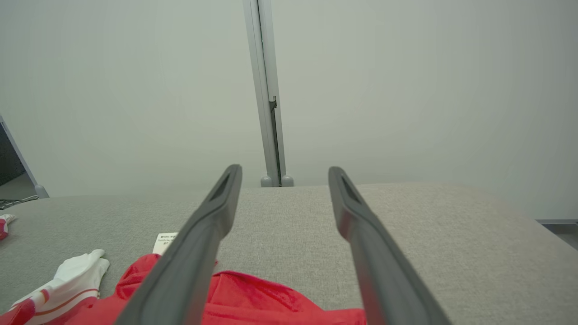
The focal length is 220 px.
[request] How far does the camera sit from the surface at (533, 154)? Tell me briefly.
[reply] Estimated at 604 millimeters.
[request] Tell me which of the surface at (135, 281) and the surface at (510, 88) sits nearer to the lens. Tell me briefly.
[reply] Going with the surface at (135, 281).
[request] The surface at (473, 44): more than 370 millimeters from the lens or not? Write 1 for yes and 0 for no.
[reply] 1
